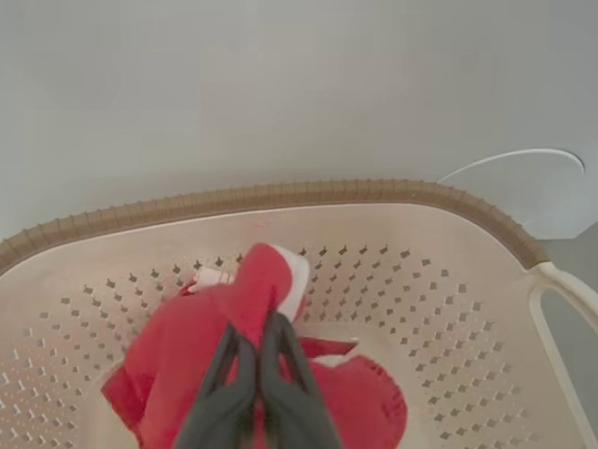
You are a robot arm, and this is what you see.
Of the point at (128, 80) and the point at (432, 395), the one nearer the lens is the point at (128, 80).
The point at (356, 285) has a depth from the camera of 265 millimetres.
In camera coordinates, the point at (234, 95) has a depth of 203 millimetres.
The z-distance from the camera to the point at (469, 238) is 216 millimetres.
